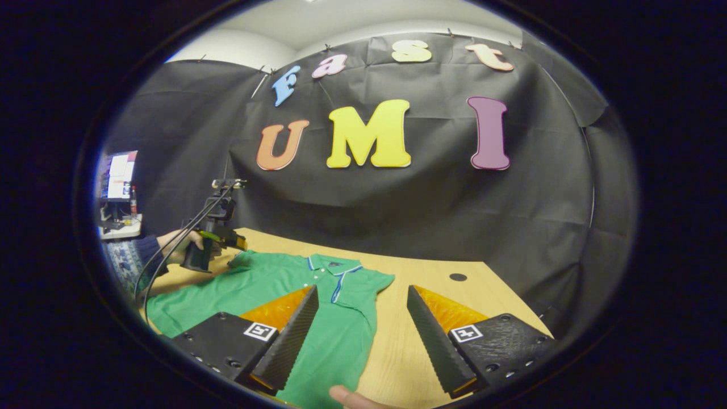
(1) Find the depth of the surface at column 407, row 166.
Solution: 23 inches
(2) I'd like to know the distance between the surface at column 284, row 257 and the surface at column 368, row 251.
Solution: 13 inches
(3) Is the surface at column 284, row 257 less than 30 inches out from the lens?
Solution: Yep
